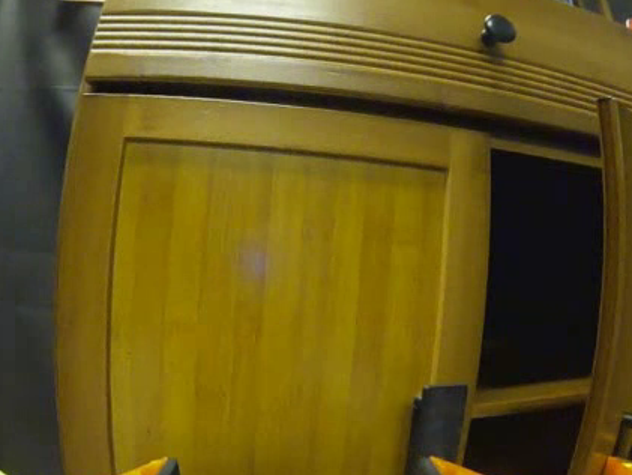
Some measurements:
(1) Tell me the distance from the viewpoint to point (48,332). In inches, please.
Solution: Roughly 24.8 in.
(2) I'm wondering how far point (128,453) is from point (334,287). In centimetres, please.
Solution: About 18.7 cm.
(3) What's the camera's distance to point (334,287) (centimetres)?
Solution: It's roughly 30.1 cm from the lens.
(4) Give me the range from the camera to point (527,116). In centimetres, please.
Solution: It's roughly 32.8 cm from the lens.
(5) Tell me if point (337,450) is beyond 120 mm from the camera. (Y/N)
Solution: Y
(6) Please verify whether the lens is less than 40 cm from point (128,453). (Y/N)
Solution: Y
